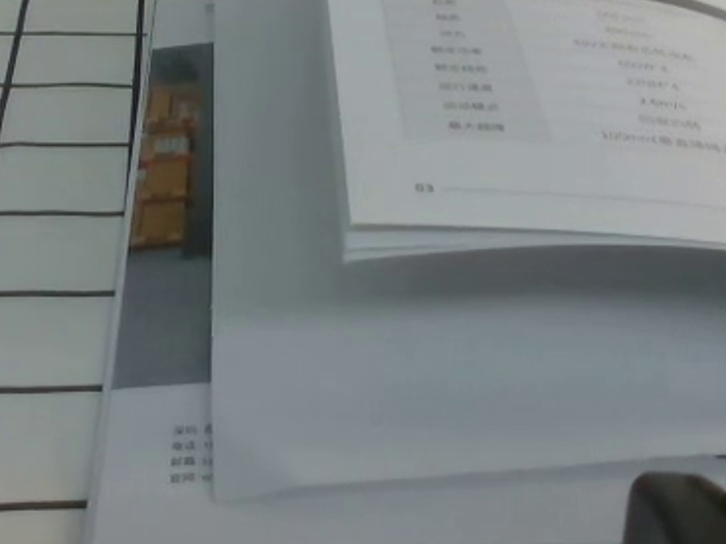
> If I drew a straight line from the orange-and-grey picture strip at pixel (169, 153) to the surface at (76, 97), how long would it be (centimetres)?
About 5.6 cm, straight-line.
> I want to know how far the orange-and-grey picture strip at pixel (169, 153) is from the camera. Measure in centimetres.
That's 41.8 cm.
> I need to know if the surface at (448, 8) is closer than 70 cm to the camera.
yes
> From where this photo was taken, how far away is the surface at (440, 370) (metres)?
That's 0.325 m.
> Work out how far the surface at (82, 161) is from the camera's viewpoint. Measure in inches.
16.4 in or so.
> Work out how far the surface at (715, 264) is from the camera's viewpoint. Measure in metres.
Depth: 0.337 m.
